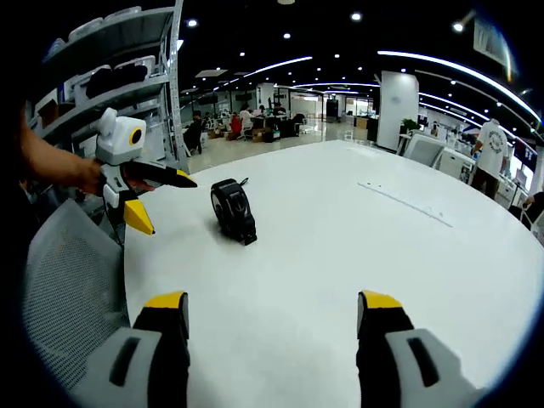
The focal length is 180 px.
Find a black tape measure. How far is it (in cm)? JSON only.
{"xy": [229, 199], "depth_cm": 26.8}
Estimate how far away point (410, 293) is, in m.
0.174
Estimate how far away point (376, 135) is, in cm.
423.5
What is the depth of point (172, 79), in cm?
65.6
